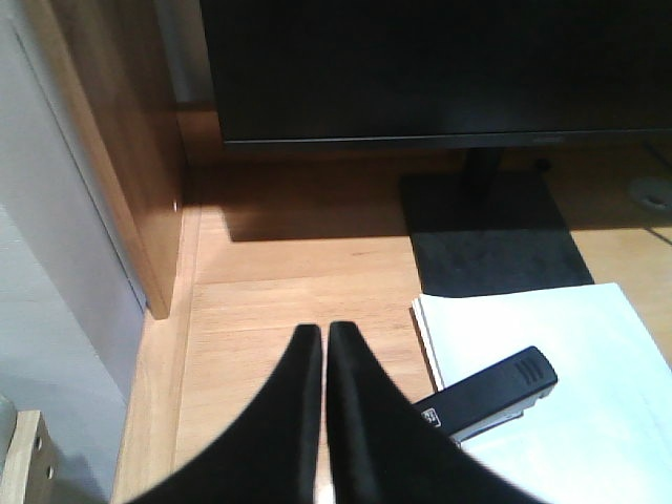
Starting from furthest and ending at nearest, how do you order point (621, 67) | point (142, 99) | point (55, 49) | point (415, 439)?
point (142, 99) > point (621, 67) > point (55, 49) > point (415, 439)

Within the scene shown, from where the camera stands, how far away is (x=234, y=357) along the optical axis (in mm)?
461

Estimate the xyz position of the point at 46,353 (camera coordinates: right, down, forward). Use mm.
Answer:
(-269, 122, 502)

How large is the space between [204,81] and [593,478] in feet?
1.70

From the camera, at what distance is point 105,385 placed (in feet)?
1.83

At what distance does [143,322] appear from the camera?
1.578ft

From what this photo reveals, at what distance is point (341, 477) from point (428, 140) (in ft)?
1.20

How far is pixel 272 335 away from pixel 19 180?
0.24 metres

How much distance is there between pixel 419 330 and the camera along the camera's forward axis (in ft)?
1.58

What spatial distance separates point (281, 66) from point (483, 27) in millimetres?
141

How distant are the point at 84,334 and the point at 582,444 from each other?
438 millimetres

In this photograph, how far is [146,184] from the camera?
1.404 ft

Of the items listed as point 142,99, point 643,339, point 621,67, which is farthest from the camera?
point 643,339

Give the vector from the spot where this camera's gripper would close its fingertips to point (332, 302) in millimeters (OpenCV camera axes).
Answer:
(6, 44, 383)

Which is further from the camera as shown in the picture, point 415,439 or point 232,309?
point 232,309

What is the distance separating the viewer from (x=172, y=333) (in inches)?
18.68

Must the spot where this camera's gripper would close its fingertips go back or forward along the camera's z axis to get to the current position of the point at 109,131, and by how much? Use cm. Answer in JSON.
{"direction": "forward", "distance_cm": 22.5}

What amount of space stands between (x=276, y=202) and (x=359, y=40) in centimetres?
27.0

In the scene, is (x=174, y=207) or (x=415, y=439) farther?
(x=174, y=207)

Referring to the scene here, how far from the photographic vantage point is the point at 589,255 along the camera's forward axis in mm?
549

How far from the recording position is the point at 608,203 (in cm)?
60.2

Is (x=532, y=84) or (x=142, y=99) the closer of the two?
(x=532, y=84)

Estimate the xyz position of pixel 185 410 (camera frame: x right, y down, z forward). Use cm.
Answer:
(-11.5, 15.0, 42.6)

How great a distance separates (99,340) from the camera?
515 millimetres

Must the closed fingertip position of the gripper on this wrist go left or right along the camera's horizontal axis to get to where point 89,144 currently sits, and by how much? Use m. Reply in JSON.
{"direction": "left", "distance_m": 0.149}

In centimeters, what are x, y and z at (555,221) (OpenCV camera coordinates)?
(25.1, -0.6, 57.1)

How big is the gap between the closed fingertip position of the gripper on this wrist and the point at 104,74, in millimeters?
294
